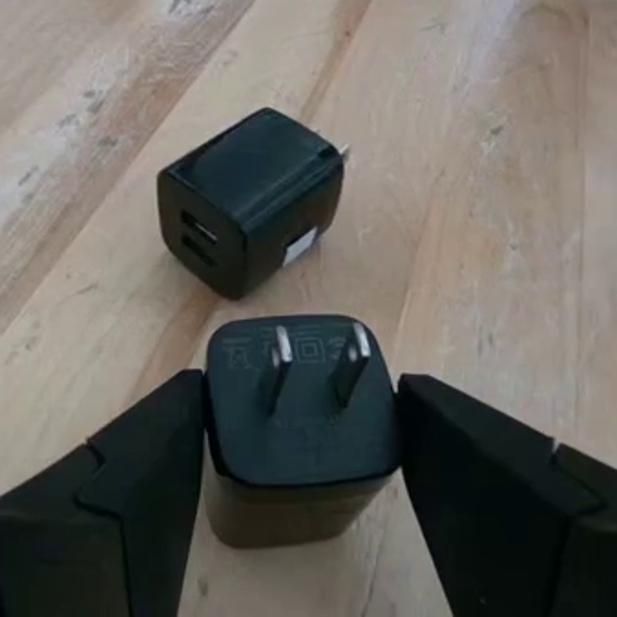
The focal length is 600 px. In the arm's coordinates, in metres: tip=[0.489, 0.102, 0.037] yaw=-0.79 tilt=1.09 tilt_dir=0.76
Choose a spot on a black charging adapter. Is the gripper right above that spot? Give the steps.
Black charging adapter: at (302, 418)
Going straight down, the gripper lands at: (294, 396)
Gap right in the picture ≈ 0.000 m
Gap up in the picture ≈ -0.010 m
Picture right, in the arm's axes = (cos(yaw), sin(yaw)) = (cos(-0.79), sin(-0.79)) = (0.704, -0.710)
Picture up, in the arm's axes = (-sin(yaw), cos(yaw)) = (0.710, 0.704)
Move = gap right × picture right + gap up × picture up = 0.000 × (0.704, -0.710) + (-0.010) × (0.710, 0.704) = (-0.007, -0.007) m
Goal = tip + move = (0.489, 0.102) + (-0.007, -0.007) = (0.482, 0.095) m
Length of the move = √((-0.007)² + (-0.007)²) = 0.010 m
Lined up (within 0.02 m)? 0.010 < 0.02, so yes
